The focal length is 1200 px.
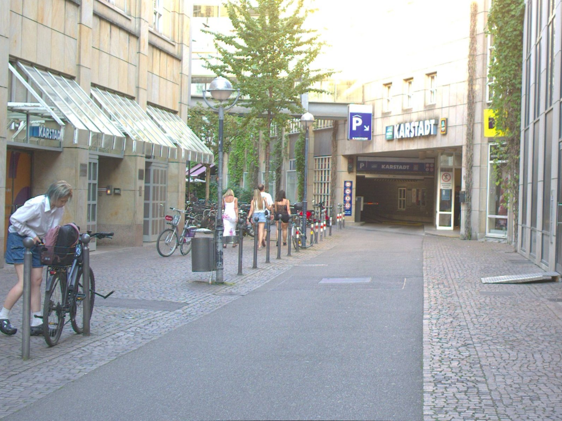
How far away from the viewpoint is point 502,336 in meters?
12.9

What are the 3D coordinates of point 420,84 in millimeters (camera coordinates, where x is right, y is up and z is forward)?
(5526, 4983, 47701)

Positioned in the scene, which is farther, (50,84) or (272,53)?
(272,53)

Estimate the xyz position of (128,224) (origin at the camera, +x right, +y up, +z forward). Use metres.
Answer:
(-3.98, -0.35, 31.53)

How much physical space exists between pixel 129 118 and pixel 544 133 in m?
9.33

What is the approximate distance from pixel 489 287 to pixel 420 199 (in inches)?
1625

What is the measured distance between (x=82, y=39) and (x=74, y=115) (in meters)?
3.69

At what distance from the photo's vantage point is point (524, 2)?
103 feet

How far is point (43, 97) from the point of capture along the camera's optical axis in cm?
2384

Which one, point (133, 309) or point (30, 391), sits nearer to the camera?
point (30, 391)

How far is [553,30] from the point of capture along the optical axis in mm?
25731

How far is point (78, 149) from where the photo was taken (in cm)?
2625

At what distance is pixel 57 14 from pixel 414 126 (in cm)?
2501

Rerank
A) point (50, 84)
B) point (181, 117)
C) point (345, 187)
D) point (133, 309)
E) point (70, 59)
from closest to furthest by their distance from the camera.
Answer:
point (133, 309), point (50, 84), point (70, 59), point (181, 117), point (345, 187)

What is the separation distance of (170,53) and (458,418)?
26685 mm

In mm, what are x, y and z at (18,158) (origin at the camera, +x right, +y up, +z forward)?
(-4756, 934, 21857)

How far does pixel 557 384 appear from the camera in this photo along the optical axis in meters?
9.62

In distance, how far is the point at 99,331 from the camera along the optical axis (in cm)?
1267

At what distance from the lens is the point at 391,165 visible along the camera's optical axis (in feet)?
182

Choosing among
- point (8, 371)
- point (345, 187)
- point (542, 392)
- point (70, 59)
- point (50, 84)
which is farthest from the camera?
point (345, 187)

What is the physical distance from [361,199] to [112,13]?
28.8m

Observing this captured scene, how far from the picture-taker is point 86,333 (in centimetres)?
1259

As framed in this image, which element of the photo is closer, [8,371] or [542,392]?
[542,392]
